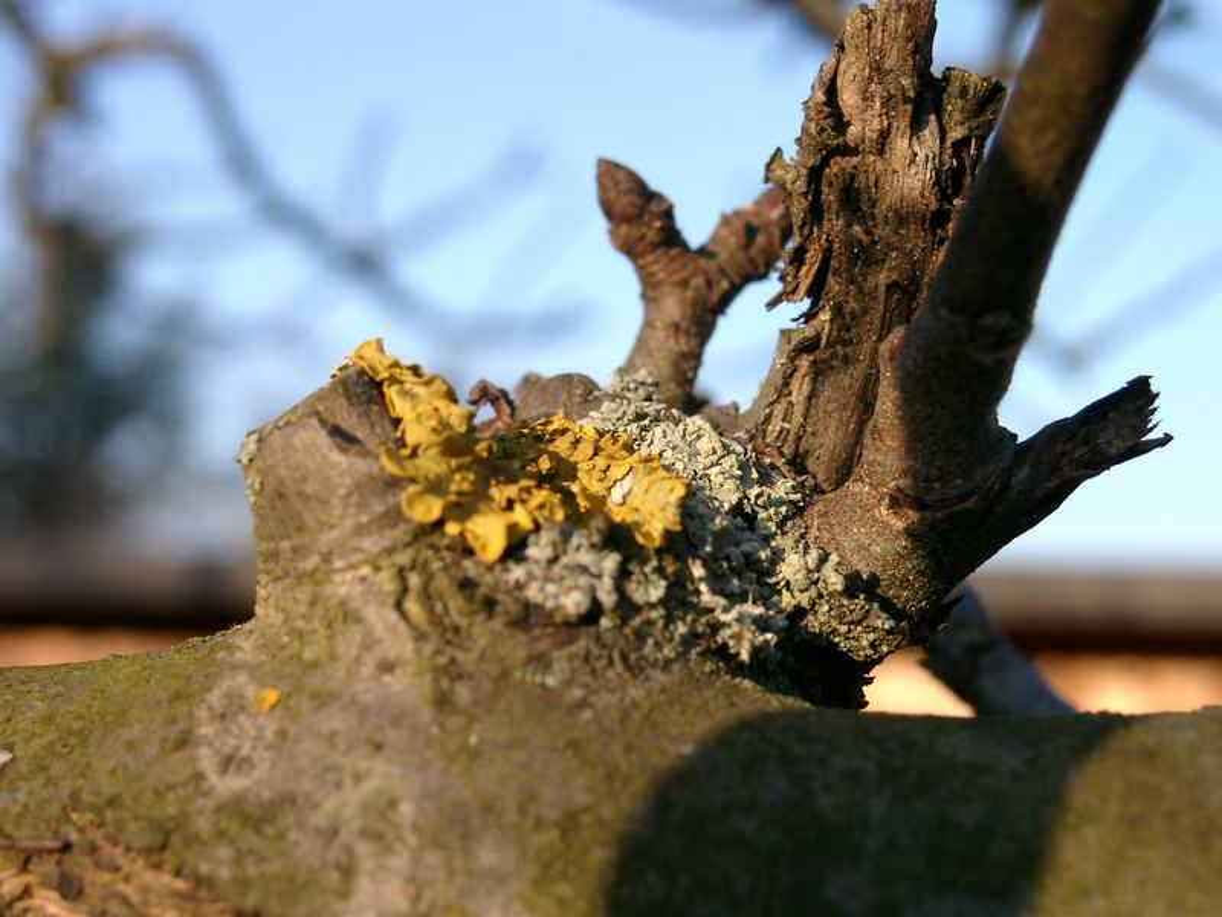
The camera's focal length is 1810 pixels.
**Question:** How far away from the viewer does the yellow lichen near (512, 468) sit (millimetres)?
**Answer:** That's 131 millimetres.

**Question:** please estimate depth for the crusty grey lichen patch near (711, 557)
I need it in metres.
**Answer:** 0.136 metres from the camera.

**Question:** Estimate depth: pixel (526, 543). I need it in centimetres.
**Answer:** It's roughly 12.3 centimetres from the lens.

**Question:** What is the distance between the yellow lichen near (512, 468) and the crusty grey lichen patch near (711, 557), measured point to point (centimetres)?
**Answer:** It comes to 1.7 centimetres.

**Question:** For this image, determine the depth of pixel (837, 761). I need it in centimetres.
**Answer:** 11.3 centimetres from the camera.

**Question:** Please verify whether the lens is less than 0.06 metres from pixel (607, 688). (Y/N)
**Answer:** N.

